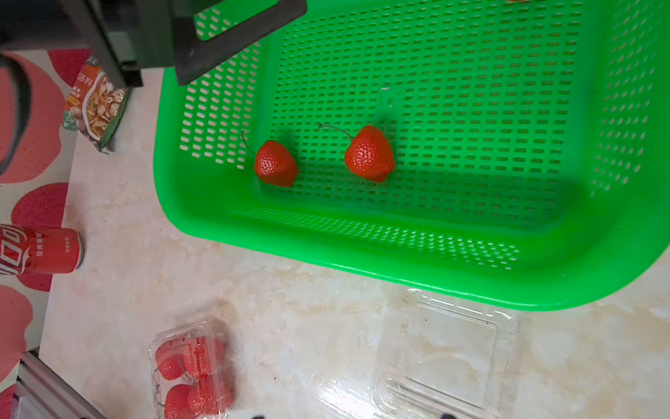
Q: Which is the more distant of the point at (x=413, y=316) and the point at (x=132, y=222)? Reply in plain English.
A: Of the pair the point at (x=413, y=316) and the point at (x=132, y=222), the one farther out is the point at (x=132, y=222).
Q: please estimate depth for the point at (x=622, y=207)
Report lengths in millimeters. Reply in plain English.
A: From where the picture was taken, the point at (x=622, y=207) is about 178 mm away.
Q: Give me the depth of the point at (x=542, y=84). Report lengths in millimeters. Reply in plain English.
A: From the lens, the point at (x=542, y=84) is about 269 mm away.
Q: Does the point at (x=607, y=245) appear closer to the camera than the point at (x=26, y=20) in this picture? Reply YES or NO.
A: NO
Q: Measure the straight-line distance from the point at (x=476, y=372) to the point at (x=607, y=245). Report lengths in millimeters. Reply in plain English.
A: distance from the point at (x=476, y=372) to the point at (x=607, y=245) is roughly 141 mm
Q: is the point at (x=476, y=372) further away than 480 mm from cam
Reply YES or NO.
A: NO
